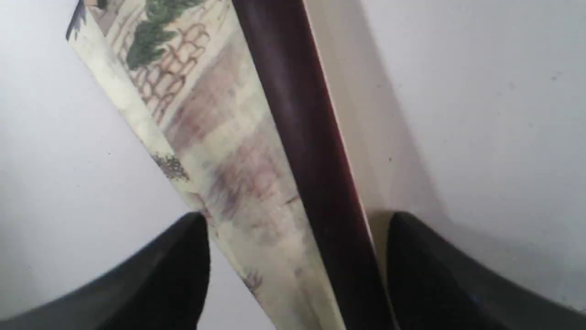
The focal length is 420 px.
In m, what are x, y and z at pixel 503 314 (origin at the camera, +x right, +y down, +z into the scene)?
(0.032, 0.027, 0.065)

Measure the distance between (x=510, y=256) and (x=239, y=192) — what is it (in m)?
0.079

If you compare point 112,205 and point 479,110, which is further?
point 112,205

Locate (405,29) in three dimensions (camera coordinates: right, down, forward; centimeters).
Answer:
(2.7, -2.8, 10.5)

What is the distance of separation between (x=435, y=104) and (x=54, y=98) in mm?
265

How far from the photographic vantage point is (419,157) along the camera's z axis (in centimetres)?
11.0

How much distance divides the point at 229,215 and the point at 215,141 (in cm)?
2.5

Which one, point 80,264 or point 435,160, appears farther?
point 80,264

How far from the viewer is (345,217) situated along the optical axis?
0.372 ft

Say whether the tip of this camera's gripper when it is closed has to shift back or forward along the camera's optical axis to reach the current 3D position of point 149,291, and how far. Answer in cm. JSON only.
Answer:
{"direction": "back", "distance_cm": 4.4}

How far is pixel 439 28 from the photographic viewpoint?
0.099 meters

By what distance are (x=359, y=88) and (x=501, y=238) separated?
53mm

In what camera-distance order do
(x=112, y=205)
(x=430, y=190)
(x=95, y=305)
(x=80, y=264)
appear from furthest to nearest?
(x=80, y=264), (x=112, y=205), (x=430, y=190), (x=95, y=305)

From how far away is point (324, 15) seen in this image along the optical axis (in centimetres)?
12.0

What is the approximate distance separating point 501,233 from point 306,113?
0.186 feet

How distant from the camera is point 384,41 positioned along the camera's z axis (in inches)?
4.31

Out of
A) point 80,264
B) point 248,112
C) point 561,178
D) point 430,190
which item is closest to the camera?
point 561,178

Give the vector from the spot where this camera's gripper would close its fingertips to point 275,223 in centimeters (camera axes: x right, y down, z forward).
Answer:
(-0.7, -0.3, 1.4)

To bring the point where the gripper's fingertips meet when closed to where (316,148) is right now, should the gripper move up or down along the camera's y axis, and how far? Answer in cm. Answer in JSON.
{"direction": "up", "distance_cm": 2.8}

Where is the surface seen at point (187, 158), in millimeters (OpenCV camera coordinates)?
(-36, 6, 138)

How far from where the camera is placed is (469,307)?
0.069 metres

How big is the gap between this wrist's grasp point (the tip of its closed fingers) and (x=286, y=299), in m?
0.027

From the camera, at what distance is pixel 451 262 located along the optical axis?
86 millimetres

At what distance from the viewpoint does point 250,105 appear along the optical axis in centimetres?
13.5

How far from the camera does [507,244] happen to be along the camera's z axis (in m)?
0.102

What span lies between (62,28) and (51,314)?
22.3 centimetres

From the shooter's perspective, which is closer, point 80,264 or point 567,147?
point 567,147
